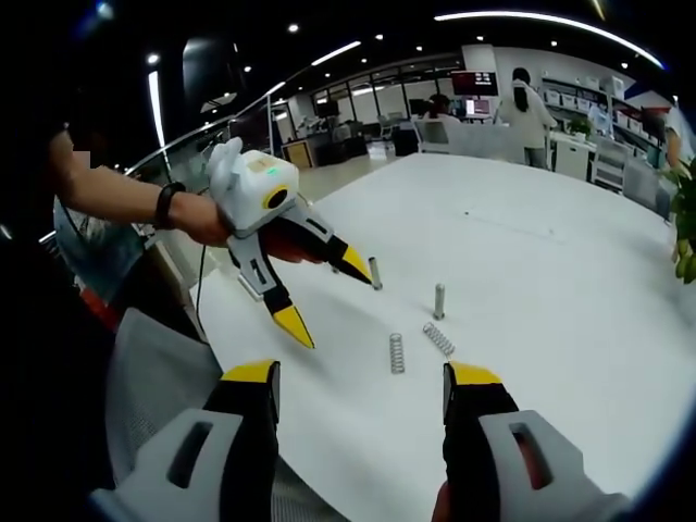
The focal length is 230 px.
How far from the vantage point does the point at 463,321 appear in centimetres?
28.2

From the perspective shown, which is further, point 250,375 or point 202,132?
point 202,132

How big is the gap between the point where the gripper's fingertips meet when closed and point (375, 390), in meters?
0.14

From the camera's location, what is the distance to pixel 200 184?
4.58 meters

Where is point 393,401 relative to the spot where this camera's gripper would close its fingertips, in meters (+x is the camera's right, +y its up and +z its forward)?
(0.036, -0.088, 0.095)

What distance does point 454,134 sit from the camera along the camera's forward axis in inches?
41.77

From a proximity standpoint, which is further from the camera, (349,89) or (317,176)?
(349,89)

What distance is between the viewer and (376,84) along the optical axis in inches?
179.96

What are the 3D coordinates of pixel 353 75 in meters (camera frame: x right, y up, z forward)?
(-0.078, 4.934, 4.473)

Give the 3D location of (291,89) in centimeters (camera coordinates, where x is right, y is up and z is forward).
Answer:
(-173.0, 468.7, 463.5)

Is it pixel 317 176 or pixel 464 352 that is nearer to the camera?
pixel 464 352

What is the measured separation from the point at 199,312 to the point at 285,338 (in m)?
0.26

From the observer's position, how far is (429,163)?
0.91 m

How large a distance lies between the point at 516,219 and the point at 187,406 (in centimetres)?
71.4

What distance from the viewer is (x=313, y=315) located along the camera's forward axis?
0.35 m

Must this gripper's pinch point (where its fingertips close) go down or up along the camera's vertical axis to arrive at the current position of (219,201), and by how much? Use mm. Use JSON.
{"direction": "up", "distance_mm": 117}

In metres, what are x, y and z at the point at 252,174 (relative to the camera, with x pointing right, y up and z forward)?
(-0.082, 0.072, 0.159)

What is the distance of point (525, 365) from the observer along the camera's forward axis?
20.2cm

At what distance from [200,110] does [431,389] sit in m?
6.54

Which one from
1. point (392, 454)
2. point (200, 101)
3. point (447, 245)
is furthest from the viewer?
point (200, 101)

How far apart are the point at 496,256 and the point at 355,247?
283 mm

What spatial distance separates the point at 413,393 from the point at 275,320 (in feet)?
0.55

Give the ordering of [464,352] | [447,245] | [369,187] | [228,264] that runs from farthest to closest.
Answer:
[369,187]
[228,264]
[447,245]
[464,352]

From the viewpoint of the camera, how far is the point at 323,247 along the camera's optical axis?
24.7 centimetres

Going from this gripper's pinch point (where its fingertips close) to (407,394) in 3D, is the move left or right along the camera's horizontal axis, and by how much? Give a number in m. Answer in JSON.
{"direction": "right", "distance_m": 0.052}

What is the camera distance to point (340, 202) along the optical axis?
2.313 feet

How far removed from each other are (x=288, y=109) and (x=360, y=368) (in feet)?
21.44
